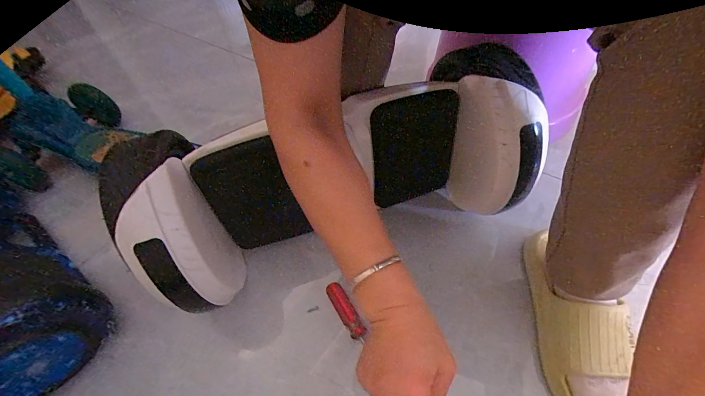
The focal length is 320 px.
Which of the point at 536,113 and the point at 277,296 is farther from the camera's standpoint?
the point at 277,296

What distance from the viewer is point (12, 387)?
14.99 inches

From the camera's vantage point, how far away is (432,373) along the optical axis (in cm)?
26.3

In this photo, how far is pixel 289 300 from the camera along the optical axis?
48.7 centimetres

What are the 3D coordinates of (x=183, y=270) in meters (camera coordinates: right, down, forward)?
(-0.181, 0.077, 0.342)

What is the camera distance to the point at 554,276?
15.50 inches

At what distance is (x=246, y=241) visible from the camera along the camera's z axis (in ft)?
1.620

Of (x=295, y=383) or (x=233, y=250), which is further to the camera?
(x=233, y=250)

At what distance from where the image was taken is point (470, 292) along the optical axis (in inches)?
19.11

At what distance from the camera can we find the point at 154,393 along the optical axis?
41.7 cm

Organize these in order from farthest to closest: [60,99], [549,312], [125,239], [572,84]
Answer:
[60,99] > [572,84] > [549,312] > [125,239]

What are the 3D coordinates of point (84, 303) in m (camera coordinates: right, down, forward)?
(-0.362, 0.143, 0.430)

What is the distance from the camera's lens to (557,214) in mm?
385

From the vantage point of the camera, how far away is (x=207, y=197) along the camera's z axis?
1.383ft

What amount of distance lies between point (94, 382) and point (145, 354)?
68mm

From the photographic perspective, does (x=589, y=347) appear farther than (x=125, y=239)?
Yes

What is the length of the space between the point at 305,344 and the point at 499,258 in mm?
325

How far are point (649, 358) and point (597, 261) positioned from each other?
132mm

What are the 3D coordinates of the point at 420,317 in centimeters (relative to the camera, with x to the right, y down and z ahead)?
(6.0, 10.7, 28.5)

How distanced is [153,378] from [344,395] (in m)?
0.259

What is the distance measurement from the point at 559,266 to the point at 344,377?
0.301 meters

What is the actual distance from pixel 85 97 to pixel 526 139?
0.879 metres

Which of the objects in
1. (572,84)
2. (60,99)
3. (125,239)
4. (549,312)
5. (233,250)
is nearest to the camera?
(125,239)
